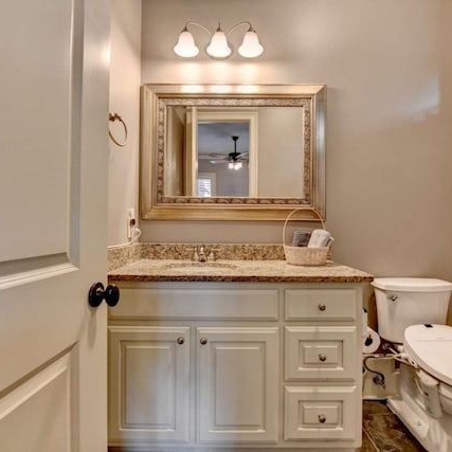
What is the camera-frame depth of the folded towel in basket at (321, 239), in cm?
160.8
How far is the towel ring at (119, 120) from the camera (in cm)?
141.9
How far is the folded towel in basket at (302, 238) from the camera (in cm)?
169.2
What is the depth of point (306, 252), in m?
1.587
